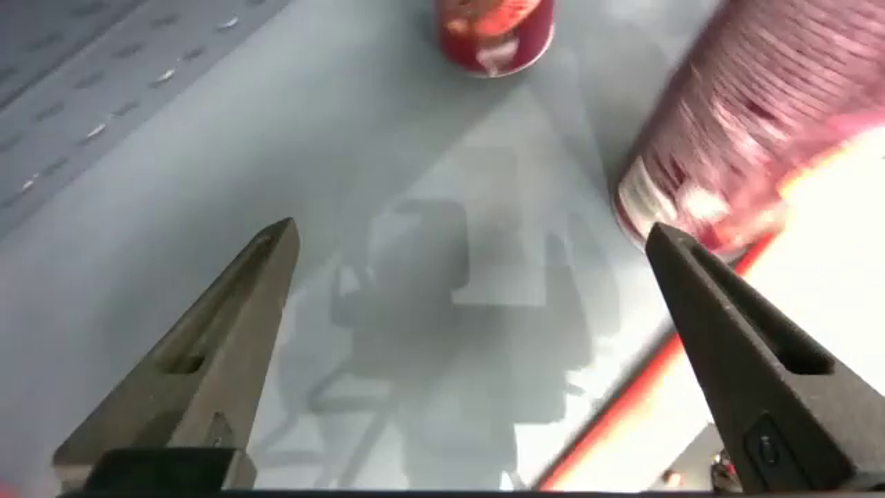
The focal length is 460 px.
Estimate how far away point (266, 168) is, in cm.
25.7
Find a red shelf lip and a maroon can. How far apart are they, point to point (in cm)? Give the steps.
Red shelf lip: pixel (668, 353), depth ≈ 19.9 cm
Maroon can: pixel (495, 32), depth ≈ 22.7 cm
Offset across the image ≈ 17.1 cm
Depth offset = 22.7 − 19.9 = 2.8 cm
Straight-line distance = √(offset across the image² + depth offset²) = √(17.1² + 2.8²) = 17.3 cm
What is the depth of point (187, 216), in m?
0.25
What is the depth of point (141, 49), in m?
0.25
